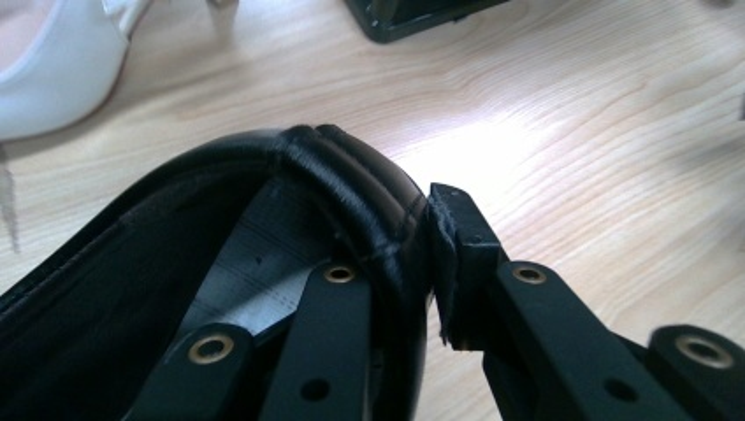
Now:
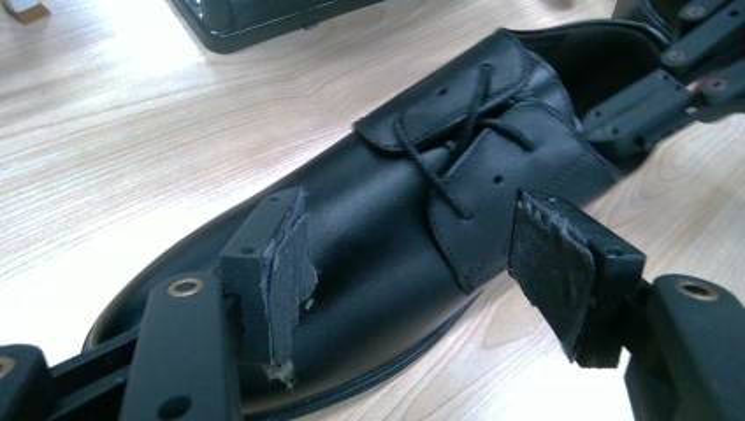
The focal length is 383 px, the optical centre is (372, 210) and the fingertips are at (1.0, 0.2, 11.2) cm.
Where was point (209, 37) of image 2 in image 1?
[371, 28]
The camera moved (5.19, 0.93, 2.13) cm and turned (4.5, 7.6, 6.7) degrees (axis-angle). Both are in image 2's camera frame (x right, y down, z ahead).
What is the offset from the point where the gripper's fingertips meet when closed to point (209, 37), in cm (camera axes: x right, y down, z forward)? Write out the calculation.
Match in image 1: (371, 28)
Lens distortion: small
With the camera's turn undone = (371, 28) rotated by (-4.5, -7.6, -6.7) degrees = (302, 66)
Disparity in x = 302 - 209 = 93 px
Pixels from centre = 302 - 372 = -70 px
Depth = (focal length * move right - pixels from centre * move ahead) / disparity = (383 * 5.19 - (-70) * 2.13) / 93 = (1987.77 - (-149.1)) / 93 = 2136.87 / 93 = 23.0 cm
Right of the camera ≈ -9.9 cm
Down from the camera ≈ -10.5 cm
Offset = (right, down, depth) - fingertips = (-9.9, -10.5, 23.0) - (1.0, 0.2, 11.2) = (-10.9, -10.7, 11.8) cm
Between the fingers? no
